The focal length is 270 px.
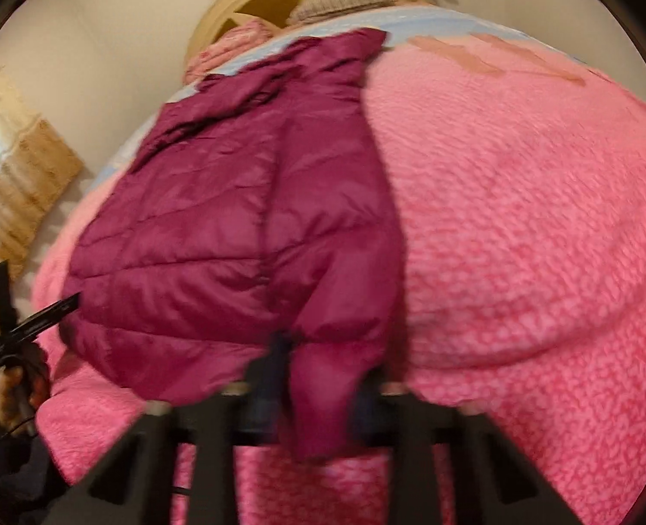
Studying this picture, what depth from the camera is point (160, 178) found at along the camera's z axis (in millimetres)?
237

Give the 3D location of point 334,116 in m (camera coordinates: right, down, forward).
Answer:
(0.010, -0.110, 0.179)

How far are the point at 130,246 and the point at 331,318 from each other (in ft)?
0.62

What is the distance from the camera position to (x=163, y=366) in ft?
0.48

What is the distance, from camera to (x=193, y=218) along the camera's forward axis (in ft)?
0.56

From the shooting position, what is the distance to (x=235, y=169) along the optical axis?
0.607 ft

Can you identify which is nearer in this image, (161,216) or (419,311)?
(419,311)

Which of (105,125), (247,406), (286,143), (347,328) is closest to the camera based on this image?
(247,406)

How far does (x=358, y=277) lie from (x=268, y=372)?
5.0cm

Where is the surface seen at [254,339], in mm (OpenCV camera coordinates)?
(-37, 42, 136)

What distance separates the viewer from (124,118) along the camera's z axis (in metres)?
1.45

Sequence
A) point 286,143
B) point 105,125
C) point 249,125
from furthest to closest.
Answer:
point 105,125 → point 249,125 → point 286,143

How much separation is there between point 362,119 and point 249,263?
5.16 inches

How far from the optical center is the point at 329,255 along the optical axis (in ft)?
0.39

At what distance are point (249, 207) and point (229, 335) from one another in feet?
0.25

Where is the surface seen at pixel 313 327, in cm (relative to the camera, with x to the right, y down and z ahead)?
(-0.3, 2.5, 10.0)

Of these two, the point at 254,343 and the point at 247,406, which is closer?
the point at 247,406

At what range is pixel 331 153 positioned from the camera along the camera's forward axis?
153 mm

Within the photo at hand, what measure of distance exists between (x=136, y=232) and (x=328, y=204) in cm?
17.6

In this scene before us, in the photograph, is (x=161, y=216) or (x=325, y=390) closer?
(x=325, y=390)

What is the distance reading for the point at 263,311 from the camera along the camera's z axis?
13.4 centimetres

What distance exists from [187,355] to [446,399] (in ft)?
0.48

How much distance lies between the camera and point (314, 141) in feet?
0.54
